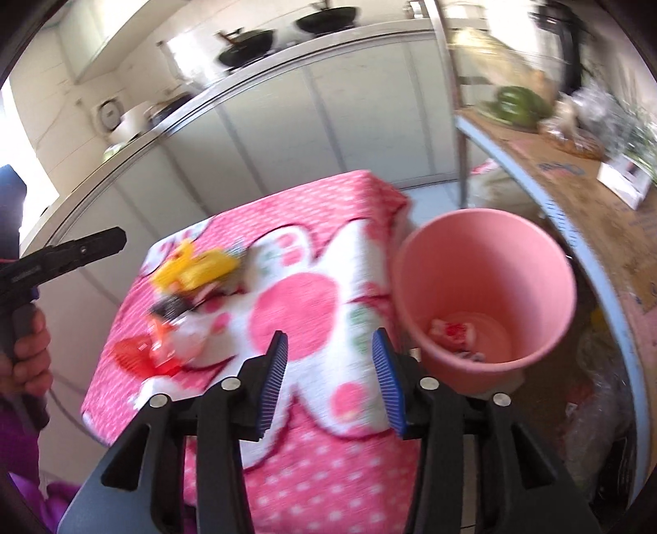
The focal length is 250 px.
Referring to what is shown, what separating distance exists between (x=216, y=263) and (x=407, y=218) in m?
0.297

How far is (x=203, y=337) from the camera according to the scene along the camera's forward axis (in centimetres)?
25.5

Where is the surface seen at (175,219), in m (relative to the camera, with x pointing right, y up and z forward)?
(-0.728, 0.244, 1.023)

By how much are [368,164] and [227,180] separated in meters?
0.677

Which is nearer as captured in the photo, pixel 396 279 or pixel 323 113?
pixel 396 279

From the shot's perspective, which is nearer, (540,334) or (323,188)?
(540,334)

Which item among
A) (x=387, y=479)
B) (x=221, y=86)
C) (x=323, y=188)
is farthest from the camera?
(x=221, y=86)

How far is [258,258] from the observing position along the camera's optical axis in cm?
34.1

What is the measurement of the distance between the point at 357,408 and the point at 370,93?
101.4 centimetres

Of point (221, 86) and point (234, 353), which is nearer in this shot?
point (234, 353)

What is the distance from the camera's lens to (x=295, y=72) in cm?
74.0

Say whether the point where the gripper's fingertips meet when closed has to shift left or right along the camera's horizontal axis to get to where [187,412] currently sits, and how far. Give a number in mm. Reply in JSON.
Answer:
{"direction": "left", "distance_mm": 48}

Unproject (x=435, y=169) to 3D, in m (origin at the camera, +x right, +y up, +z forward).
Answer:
(0.482, 0.465, 1.019)

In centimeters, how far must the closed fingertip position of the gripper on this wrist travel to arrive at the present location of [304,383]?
9.3

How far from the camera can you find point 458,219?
0.312 meters

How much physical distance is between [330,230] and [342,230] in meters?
0.022

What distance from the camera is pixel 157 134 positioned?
87.8cm

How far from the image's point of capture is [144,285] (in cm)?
41.8

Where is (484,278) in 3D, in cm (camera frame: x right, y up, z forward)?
(25.0, -1.1, 35.5)

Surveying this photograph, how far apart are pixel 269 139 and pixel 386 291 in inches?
38.37

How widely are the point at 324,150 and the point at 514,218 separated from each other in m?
0.897

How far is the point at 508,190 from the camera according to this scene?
435 mm

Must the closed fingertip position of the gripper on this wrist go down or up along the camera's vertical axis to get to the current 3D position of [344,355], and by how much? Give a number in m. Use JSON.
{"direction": "down", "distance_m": 0.032}

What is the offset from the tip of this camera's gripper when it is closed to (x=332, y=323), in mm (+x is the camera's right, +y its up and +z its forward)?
(2, -11, 97)

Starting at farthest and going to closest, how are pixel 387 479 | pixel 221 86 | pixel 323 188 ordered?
1. pixel 221 86
2. pixel 323 188
3. pixel 387 479

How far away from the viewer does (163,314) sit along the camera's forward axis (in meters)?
0.284

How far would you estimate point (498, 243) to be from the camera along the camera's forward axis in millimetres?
306
